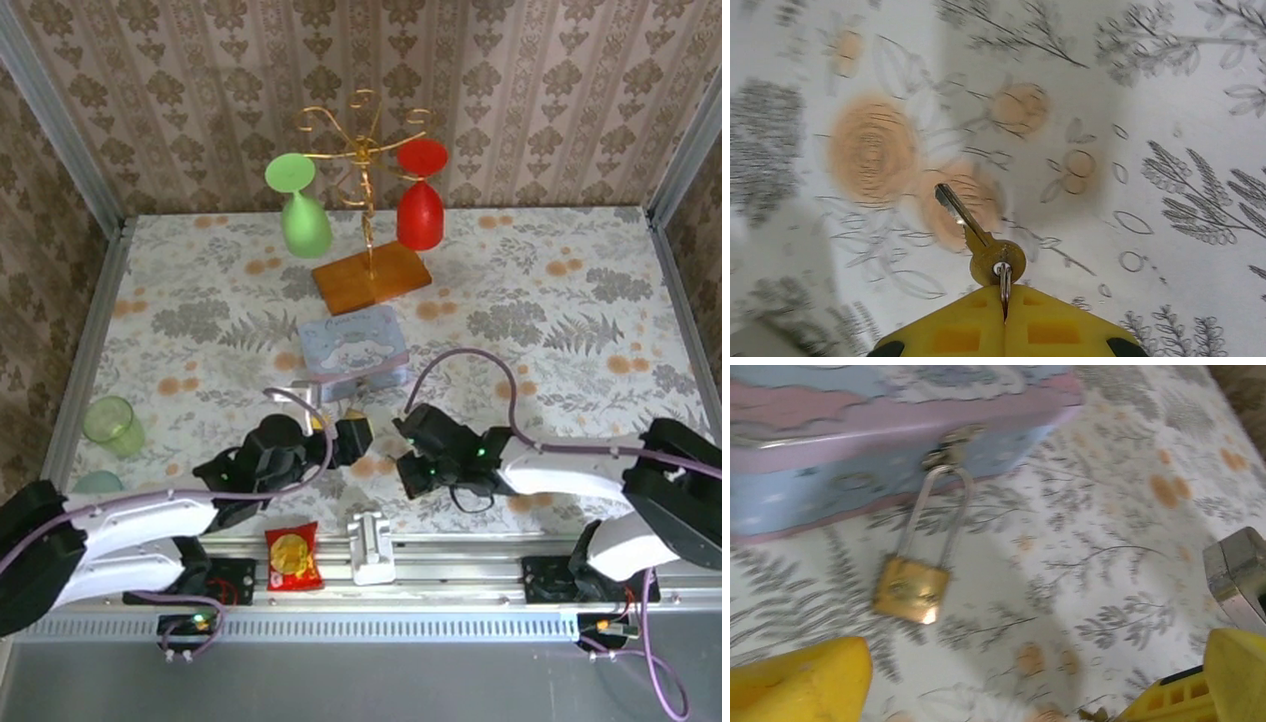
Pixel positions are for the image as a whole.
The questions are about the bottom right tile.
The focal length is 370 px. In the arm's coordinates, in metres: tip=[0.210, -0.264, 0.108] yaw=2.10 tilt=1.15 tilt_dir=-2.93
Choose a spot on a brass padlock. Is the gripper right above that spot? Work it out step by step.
Brass padlock: pixel (910, 589)
Spot straight below the gripper: (914, 697)
Gap right in the image: about -0.015 m
Gap up in the image: about 0.040 m
Image right, in the arm's axes = (cos(yaw), sin(yaw)) = (cos(2.10), sin(2.10)) = (-0.505, 0.863)
Image up, in the arm's axes = (-sin(yaw), cos(yaw)) = (-0.863, -0.505)
Move = gap right * image right + gap up * image up = -0.015 * (-0.505, 0.863) + 0.040 * (-0.863, -0.505) = (-0.027, -0.033) m
Goal = tip + move = (0.210, -0.264) + (-0.027, -0.033) = (0.183, -0.297) m
Length of the move = sqrt((-0.027)^2 + (-0.033)^2) = 0.043 m
Lined up (within 0.02 m)? 0.043 >= 0.02, so no
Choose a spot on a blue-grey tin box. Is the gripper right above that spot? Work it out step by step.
Blue-grey tin box: pixel (867, 396)
Spot straight below the gripper: (914, 697)
Gap right in the image: about -0.057 m
Gap up in the image: about 0.079 m
Image right, in the arm's axes = (cos(yaw), sin(yaw)) = (cos(2.10), sin(2.10)) = (-0.505, 0.863)
Image up, in the arm's axes = (-sin(yaw), cos(yaw)) = (-0.863, -0.505)
Move = gap right * image right + gap up * image up = -0.057 * (-0.505, 0.863) + 0.079 * (-0.863, -0.505) = (-0.039, -0.089) m
Goal = tip + move = (0.210, -0.264) + (-0.039, -0.089) = (0.171, -0.353) m
Length of the move = sqrt((-0.039)^2 + (-0.089)^2) = 0.097 m
Lined up (within 0.02 m)? 0.097 >= 0.02, so no
